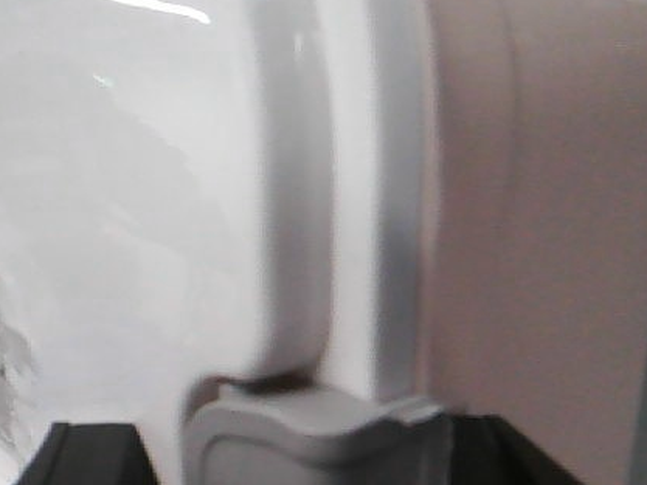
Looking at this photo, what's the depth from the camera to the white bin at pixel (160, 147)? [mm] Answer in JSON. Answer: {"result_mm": 96}
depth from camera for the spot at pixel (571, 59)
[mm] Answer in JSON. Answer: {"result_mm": 105}
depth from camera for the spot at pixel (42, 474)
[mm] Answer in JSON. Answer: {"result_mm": 92}
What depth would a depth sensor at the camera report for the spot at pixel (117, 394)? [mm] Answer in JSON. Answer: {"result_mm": 118}
